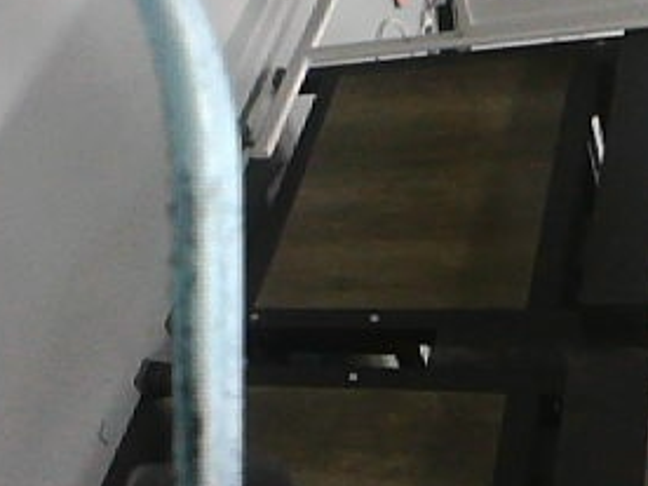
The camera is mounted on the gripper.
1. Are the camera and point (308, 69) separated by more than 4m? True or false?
False.
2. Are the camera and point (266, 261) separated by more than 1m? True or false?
True.
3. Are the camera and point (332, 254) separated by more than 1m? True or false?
True.
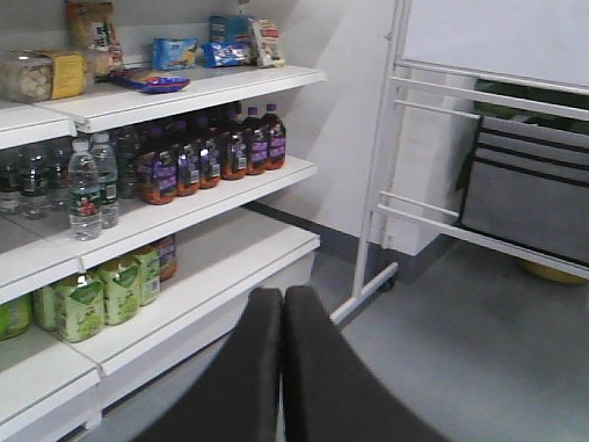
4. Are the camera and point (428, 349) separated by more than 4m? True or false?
False.
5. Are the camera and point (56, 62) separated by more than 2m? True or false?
False.
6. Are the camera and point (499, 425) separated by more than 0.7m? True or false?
True.
